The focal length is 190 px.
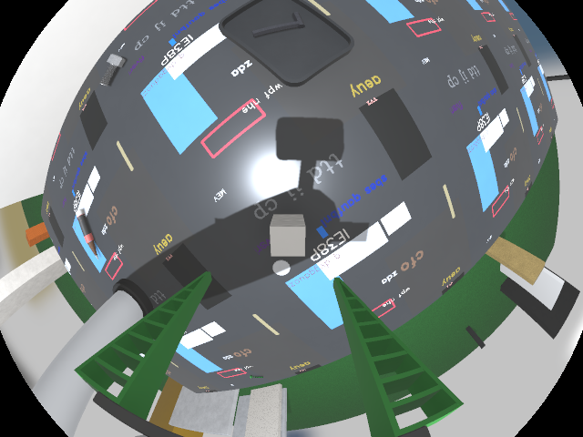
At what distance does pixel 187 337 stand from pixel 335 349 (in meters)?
0.27

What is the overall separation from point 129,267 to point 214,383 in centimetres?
34.8

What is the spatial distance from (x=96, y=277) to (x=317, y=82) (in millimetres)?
510

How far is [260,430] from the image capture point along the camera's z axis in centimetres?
116.3

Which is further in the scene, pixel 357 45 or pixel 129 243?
pixel 129 243

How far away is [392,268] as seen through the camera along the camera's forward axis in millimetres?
227

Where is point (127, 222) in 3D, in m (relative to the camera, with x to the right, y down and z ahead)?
(-0.233, 0.006, 0.208)

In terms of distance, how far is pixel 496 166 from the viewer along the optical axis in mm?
183

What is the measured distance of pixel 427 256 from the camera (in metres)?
0.22

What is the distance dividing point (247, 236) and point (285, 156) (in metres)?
0.10

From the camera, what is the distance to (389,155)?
0.614ft

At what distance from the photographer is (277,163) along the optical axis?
0.19m

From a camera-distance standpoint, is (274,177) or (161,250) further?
(161,250)

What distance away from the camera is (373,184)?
0.646ft

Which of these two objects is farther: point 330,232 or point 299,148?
point 330,232

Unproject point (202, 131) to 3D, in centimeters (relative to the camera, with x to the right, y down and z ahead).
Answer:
(-9.5, -9.3, 17.9)

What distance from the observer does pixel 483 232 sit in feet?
0.71
